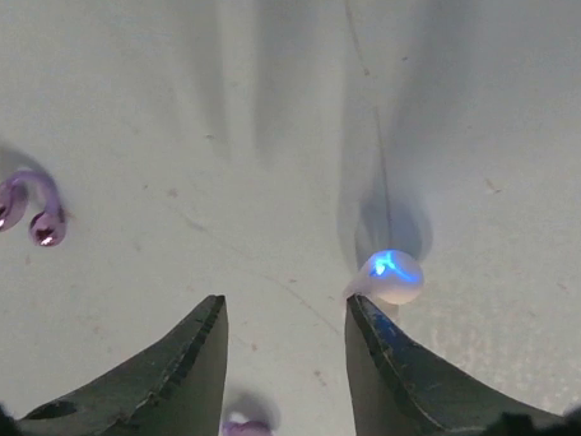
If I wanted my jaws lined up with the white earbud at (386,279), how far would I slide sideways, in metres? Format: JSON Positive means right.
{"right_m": 0.030}

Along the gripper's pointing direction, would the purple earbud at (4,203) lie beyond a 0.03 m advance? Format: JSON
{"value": true}

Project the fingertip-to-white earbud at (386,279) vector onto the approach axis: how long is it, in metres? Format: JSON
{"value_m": 0.014}

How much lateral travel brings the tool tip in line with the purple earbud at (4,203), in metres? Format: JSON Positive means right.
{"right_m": -0.099}

